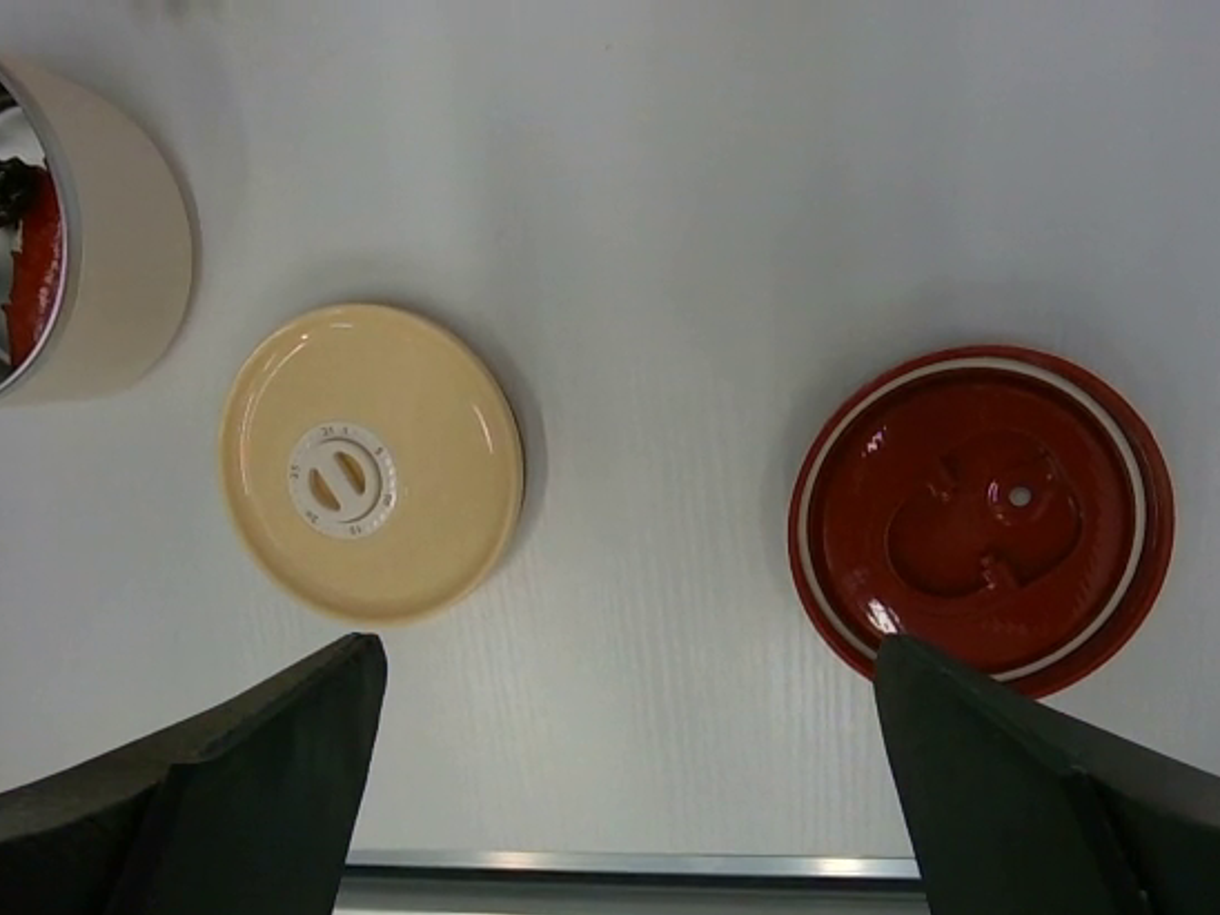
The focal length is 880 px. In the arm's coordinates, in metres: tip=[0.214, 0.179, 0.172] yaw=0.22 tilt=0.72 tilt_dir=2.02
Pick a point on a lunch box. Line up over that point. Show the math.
Lunch box: at (130, 234)
Spot straight below the gripper: (724, 522)
Offset right in the picture ≈ -0.188 m
Offset up in the picture ≈ 0.098 m
Picture right, in the arm's axes = (cos(yaw), sin(yaw)) = (cos(0.22), sin(0.22)) = (0.976, 0.218)
Picture up, in the arm's axes = (-sin(yaw), cos(yaw)) = (-0.218, 0.976)
Move = offset right × picture right + offset up × picture up = -0.188 × (0.976, 0.218) + 0.098 × (-0.218, 0.976) = (-0.205, 0.055) m
New position = tip + move = (0.214, 0.179) + (-0.205, 0.055) = (0.009, 0.234) m
Length of the move = √((-0.205)² + 0.055²) = 0.212 m
Lined up before moving (within 0.02 m)? 0.212 ≥ 0.02, so no
